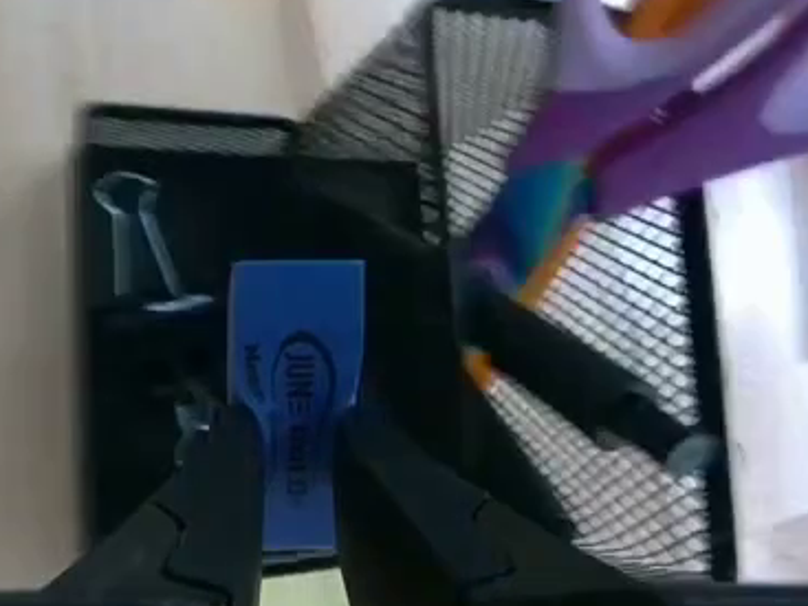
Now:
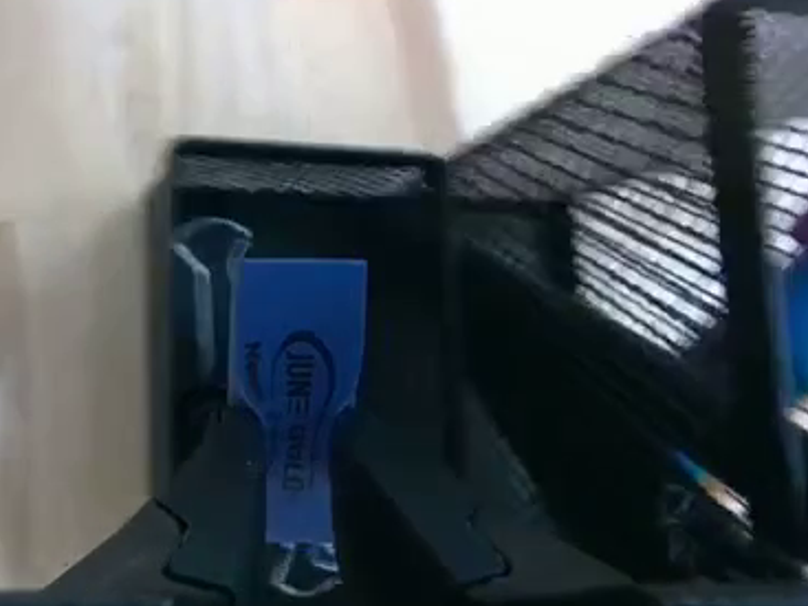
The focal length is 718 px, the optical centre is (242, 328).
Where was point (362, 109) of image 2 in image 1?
[247, 84]
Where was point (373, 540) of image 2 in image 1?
on the gripper
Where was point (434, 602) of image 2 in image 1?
on the gripper
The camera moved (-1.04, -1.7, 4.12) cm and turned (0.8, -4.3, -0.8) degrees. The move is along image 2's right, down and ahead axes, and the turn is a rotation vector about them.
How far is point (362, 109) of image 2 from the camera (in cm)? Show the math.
In image 1: (247, 84)
Lens distortion: small
Corrected for the turn = (247, 84) rotated by (-0.8, 4.3, 0.8) degrees = (304, 95)
Disparity in x = 304 - 362 = -58 px
Pixels from centre = 304 - 242 = 62 px
Depth = (focal length · move right - pixels from centre · move ahead) / disparity = (718 · (-1.04) - 62 · 4.12) / (-58) = (-746.72 - 255.44) / (-58) = -1002.16 / (-58) = 17.3 cm
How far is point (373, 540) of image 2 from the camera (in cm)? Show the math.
In image 1: it moves with the camera, so can't triangulate
Depth by eye ≈ 8.4 cm
